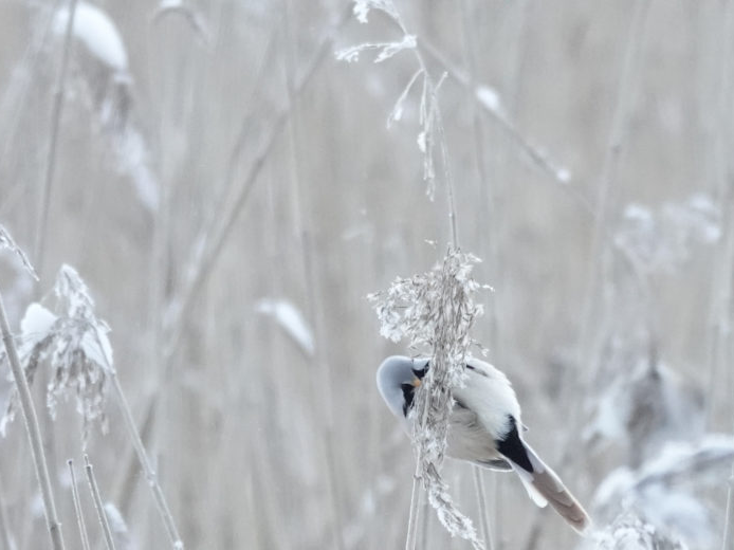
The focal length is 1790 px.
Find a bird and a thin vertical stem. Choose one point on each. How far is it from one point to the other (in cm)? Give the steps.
Bird: at (481, 428), depth ≈ 114.1 cm
Thin vertical stem: at (40, 470), depth ≈ 93.9 cm
Offset in the image plane ≈ 23.2 cm
Depth offset = 114.1 − 93.9 = 20.2 cm
Distance = √(offset in the image plane² + depth offset²) = √(23.2² + 20.2²) = 30.8 cm
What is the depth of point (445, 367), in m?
0.949
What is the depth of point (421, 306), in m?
0.949
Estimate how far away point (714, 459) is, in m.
0.874
